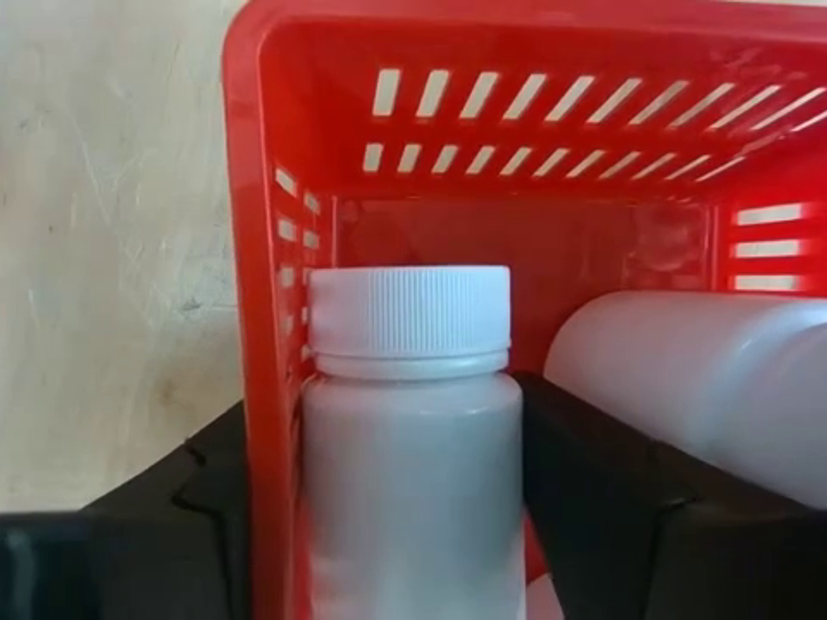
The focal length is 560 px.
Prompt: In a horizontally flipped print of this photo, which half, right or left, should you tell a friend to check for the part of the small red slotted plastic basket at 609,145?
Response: Left

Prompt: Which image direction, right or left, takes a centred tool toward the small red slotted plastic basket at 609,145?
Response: Right

